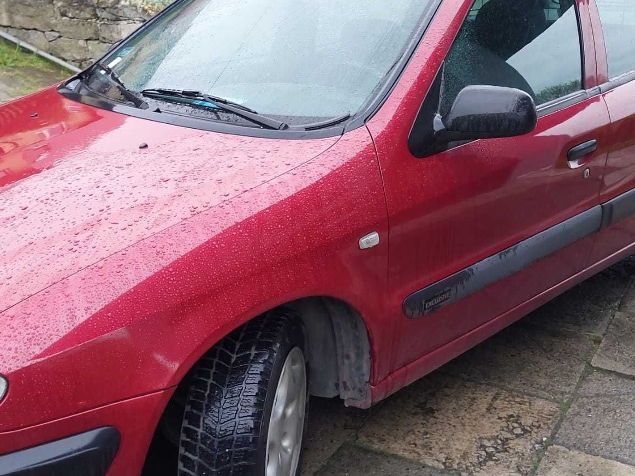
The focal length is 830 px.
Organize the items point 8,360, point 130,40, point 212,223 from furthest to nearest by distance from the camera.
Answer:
point 130,40, point 212,223, point 8,360

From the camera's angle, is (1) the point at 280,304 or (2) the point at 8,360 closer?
(2) the point at 8,360

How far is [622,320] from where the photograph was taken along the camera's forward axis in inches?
156

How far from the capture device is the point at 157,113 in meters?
2.76

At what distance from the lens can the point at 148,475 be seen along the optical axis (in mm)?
2760

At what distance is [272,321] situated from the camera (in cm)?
232

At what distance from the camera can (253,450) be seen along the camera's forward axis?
2146 millimetres

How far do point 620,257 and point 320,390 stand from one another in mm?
1757

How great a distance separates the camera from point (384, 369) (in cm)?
267

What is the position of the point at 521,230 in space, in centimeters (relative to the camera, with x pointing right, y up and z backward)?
(74, 3, -300)

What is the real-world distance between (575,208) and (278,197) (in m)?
1.48

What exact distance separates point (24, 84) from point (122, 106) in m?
5.58

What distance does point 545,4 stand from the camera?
10.4 ft

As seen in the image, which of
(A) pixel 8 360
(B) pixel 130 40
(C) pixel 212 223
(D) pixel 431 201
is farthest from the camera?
(B) pixel 130 40

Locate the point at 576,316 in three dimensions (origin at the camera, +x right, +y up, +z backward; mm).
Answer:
(1256, -380, -4011)

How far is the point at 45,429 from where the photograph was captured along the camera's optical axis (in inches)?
72.0

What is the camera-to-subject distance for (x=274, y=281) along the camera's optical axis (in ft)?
7.20

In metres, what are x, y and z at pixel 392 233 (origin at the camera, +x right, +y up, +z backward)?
(0.23, 0.01, -2.50)

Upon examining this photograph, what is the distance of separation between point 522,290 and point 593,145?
628mm

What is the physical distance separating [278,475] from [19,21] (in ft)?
25.1

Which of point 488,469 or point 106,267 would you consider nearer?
point 106,267

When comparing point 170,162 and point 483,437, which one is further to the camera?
point 483,437

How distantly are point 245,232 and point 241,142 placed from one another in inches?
17.4
